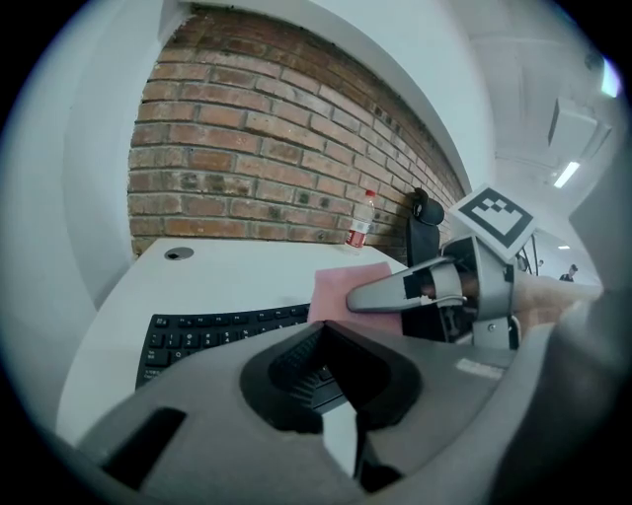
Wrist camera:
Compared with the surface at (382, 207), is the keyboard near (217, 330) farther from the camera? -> nope
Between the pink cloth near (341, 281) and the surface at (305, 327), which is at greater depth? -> pink cloth near (341, 281)
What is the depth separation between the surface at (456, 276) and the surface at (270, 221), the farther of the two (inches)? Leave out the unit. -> 13.4
